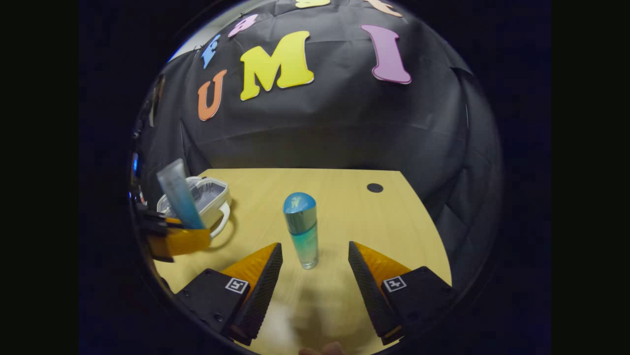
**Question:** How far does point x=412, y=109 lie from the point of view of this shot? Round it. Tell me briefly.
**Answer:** The camera is separated from point x=412, y=109 by 19 inches.

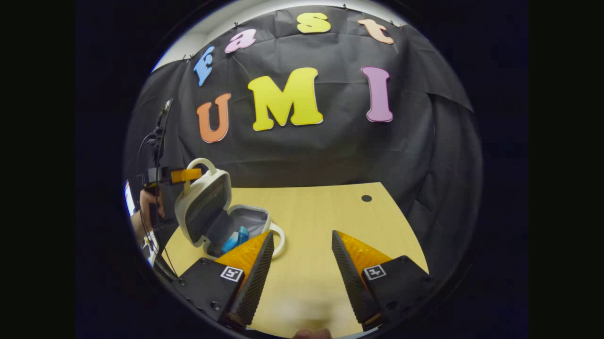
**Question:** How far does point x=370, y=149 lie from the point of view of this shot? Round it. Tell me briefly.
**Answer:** The camera is separated from point x=370, y=149 by 29 inches.

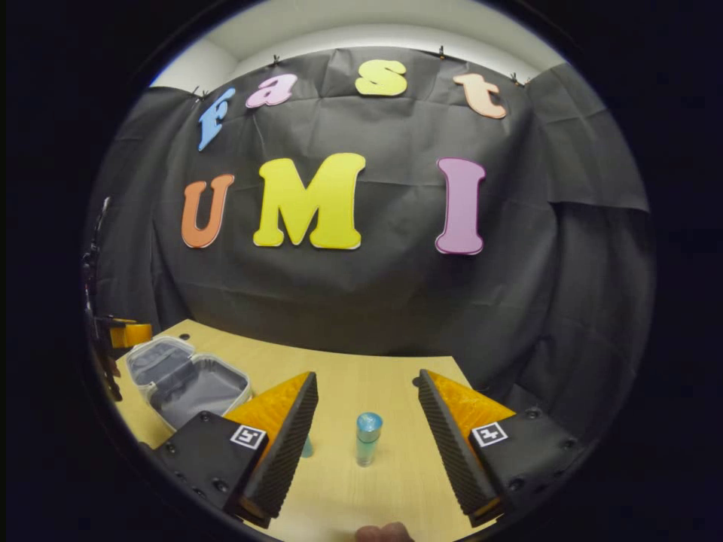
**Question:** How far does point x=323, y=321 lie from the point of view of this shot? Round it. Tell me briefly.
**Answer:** The camera is separated from point x=323, y=321 by 31 inches.

